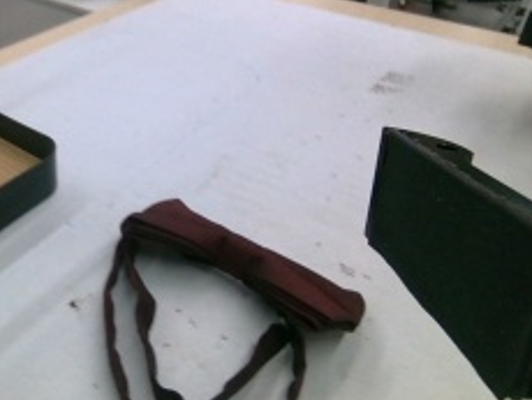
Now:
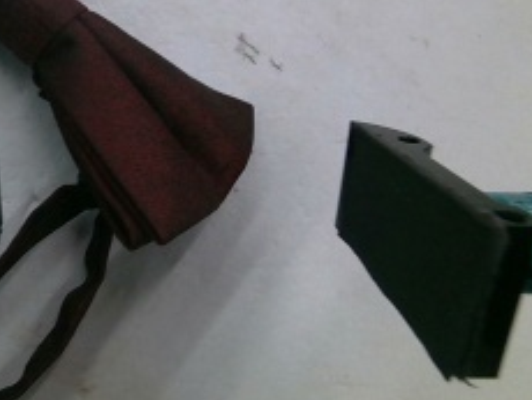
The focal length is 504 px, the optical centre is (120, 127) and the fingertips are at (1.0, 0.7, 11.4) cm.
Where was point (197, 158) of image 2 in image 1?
[338, 304]
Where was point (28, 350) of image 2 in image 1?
out of view
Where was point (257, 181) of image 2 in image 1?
[379, 334]
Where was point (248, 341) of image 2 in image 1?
out of view
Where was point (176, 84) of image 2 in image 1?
[317, 277]
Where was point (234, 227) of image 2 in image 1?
[375, 358]
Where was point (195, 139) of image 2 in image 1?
[334, 297]
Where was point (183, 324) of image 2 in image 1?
out of view
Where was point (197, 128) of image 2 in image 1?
[334, 293]
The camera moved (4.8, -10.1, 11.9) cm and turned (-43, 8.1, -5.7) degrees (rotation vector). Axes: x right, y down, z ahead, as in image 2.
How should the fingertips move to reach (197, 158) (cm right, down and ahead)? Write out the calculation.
Match in image 1: (338, 304)
Lens distortion: small
Without the rotation = (338, 304) rotated by (43, -8.1, 5.7) degrees = (259, -75)
Disparity in y = -75 - 158 = -233 px
Pixels from centre = -75 - 127 = -202 px
Depth = (focal length * move down - pixels from centre * move ahead) / disparity = (504 * (-10.1) - (-202) * 11.9) / (-233) = (-5090.4 - (-2403.8)) / (-233) = -2686.6 / (-233) = 11.5 cm
Right of the camera = (x - centre x) * depth / focal length = (197 - 120) * 11.5 / 504 = 1.8 cm
Down from the camera = (y - centre y) * depth / focal length = (158 - 127) * 11.5 / 504 = 0.7 cm
From the fingertips = (right, down, depth) - fingertips = (1.8, 0.7, 11.5) - (1.0, 0.7, 11.4) = (0.8, 0.0, 0.1) cm
Between the fingers? yes
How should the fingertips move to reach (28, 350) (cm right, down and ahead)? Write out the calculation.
Match in image 1: out of view, so can't triangulate
Estimated depth ≈ 11.9 cm
Right of the camera = (x - centre x) * depth / focal length = (28 - 120) * 11.9 / 504 = -2.2 cm
Down from the camera = (y - centre y) * depth / focal length = (350 - 127) * 11.9 / 504 = 5.3 cm
From the fingertips = (right, down, depth) - fingertips = (-2.2, 5.3, 11.9) - (1.0, 0.7, 11.4) = (-3.2, 4.6, 0.5) cm
Between the fingers? no
